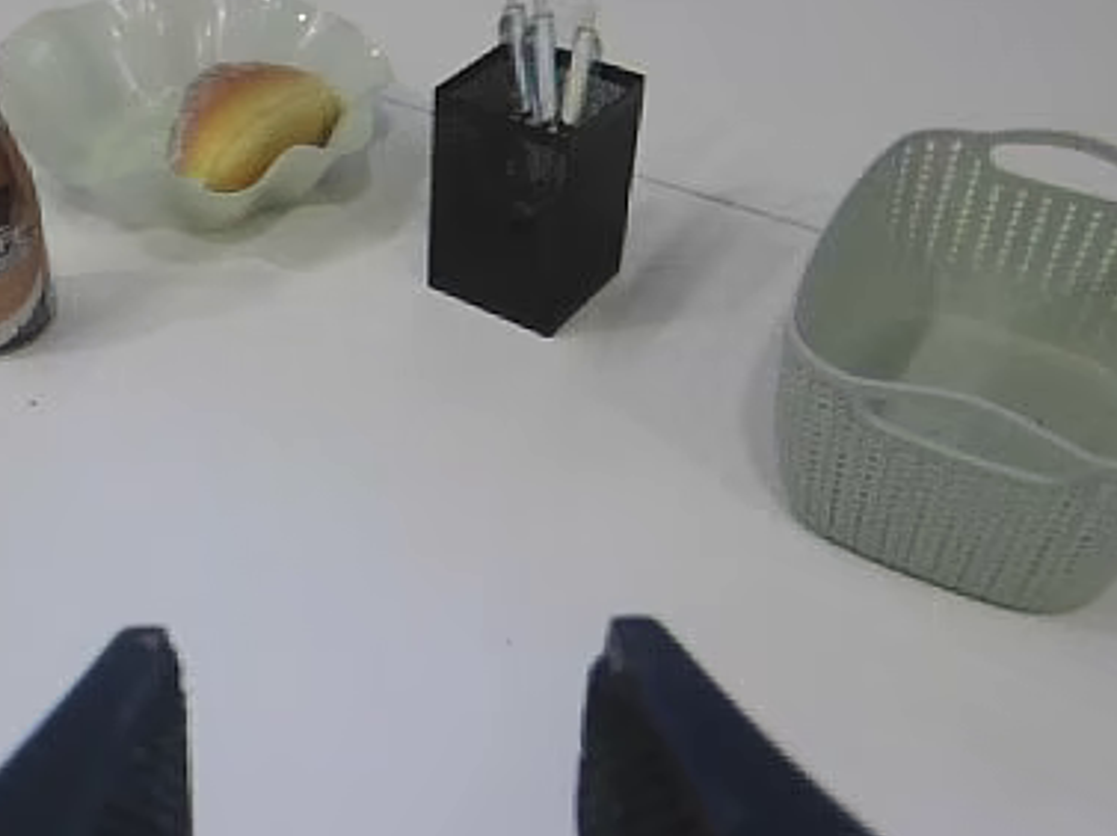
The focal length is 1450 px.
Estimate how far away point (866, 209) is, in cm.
65.0
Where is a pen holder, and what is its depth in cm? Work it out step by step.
Pixel: (528, 200)
Endpoints: (434, 179), (627, 205)
Size in the image = sqrt((627 - 434)**2 + (205 - 179)**2) = 195 px
Physical size ~ 9.4 cm
Distance from the camera = focal length * physical size / size in the image = 1450 * 9.4 / 195 = 69.9 cm
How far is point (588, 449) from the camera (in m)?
0.623
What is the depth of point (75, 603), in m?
0.552
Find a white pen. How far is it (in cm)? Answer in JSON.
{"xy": [588, 22], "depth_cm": 67.2}
